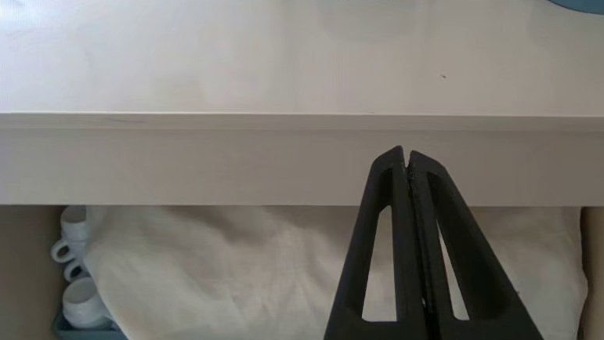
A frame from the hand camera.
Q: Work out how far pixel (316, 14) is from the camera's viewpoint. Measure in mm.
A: 525 millimeters
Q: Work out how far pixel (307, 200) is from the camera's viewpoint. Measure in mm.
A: 455 millimeters
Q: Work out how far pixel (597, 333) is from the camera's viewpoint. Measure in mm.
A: 658 millimeters
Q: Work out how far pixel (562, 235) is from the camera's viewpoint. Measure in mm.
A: 666 millimeters
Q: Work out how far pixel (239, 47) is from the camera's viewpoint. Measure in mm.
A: 479 millimeters
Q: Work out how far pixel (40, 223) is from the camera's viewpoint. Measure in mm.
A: 781 millimeters
